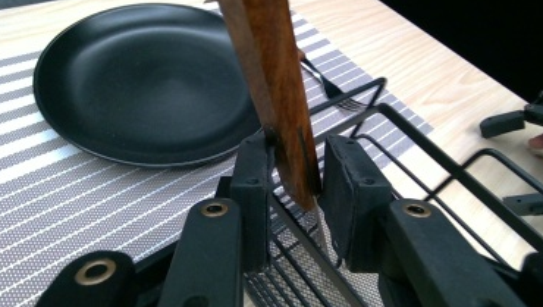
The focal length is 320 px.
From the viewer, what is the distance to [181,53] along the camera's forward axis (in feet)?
1.07

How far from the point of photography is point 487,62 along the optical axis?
2.301 ft

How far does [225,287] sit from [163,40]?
32.9 cm

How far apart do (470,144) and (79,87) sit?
39.2 centimetres

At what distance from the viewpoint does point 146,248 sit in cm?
21.9

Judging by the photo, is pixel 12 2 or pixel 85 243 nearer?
pixel 85 243

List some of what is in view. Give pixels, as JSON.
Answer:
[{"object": "wooden-handled utensil", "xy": [269, 63]}]

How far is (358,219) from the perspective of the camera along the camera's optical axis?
0.257 feet

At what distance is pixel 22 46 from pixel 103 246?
0.23 metres

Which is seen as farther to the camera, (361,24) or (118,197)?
(361,24)

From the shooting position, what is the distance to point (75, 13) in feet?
1.14

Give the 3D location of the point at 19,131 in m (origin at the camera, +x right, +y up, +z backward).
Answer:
(-0.201, 0.018, -0.252)

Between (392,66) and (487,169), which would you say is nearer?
(487,169)

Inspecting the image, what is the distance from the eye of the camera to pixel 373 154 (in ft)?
1.01

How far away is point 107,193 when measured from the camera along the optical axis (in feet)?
0.78

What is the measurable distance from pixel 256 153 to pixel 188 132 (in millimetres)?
192

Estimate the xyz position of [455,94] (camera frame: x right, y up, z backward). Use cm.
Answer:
(22.7, 7.2, -38.8)

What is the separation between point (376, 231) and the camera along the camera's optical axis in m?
0.08
